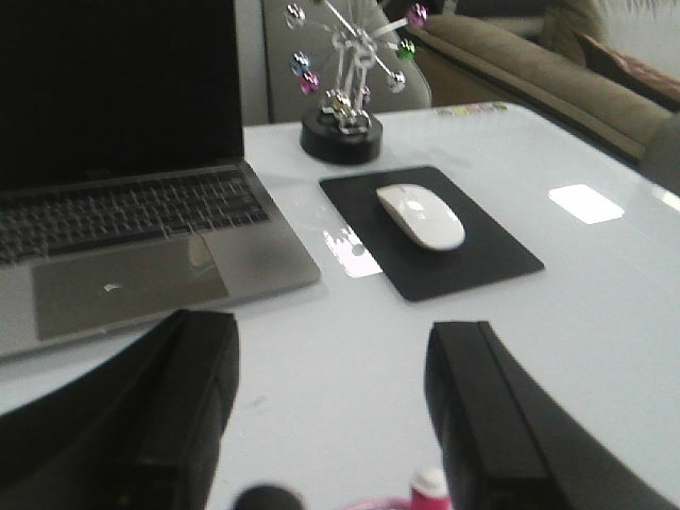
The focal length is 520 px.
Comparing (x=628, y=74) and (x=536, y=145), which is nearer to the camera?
(x=536, y=145)

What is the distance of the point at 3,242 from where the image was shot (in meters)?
0.439

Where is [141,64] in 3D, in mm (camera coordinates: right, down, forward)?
(-192, -161, 506)

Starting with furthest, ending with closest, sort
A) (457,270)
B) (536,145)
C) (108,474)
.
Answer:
(536,145)
(457,270)
(108,474)

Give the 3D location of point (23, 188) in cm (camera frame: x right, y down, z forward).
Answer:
(-30.3, -4.1, 50.2)

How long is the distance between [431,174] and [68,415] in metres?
0.605

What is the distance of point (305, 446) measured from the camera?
33.6 centimetres

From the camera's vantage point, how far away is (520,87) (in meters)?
1.321

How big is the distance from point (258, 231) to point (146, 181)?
0.455ft

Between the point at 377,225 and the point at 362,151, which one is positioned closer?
the point at 377,225

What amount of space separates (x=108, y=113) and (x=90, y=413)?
49.9 centimetres

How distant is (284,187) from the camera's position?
0.586 m

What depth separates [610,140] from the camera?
114.3 centimetres

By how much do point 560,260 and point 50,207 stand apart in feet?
1.637

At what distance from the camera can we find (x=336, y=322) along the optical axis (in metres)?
0.428

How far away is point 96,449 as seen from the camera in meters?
0.070

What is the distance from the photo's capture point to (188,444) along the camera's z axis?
77mm

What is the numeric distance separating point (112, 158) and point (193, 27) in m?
0.155

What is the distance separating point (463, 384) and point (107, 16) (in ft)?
1.644

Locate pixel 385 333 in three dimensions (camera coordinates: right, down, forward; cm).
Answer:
(3.6, 8.3, 42.5)

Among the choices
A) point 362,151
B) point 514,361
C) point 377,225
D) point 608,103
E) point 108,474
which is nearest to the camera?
point 108,474

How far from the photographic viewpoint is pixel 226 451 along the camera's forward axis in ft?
1.075

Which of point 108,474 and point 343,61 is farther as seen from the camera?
point 343,61
